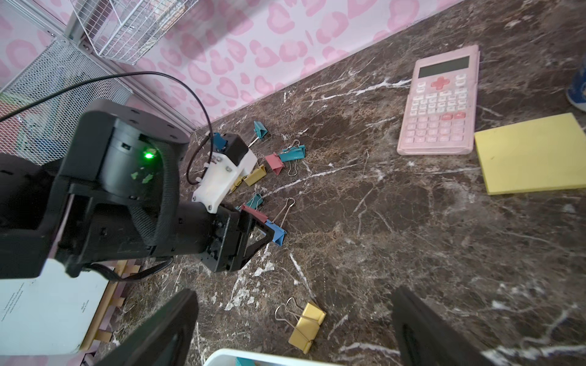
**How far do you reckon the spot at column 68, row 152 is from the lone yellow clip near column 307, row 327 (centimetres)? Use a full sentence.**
In the real scene, the spot at column 68, row 152 and the lone yellow clip near column 307, row 327 are separated by 28.1 cm, point to point.

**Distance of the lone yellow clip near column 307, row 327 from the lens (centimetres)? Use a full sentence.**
The camera is separated from the lone yellow clip near column 307, row 327 by 25.9 cm.

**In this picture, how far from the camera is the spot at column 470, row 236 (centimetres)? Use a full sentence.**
The camera depth at the spot at column 470, row 236 is 21.9 cm.

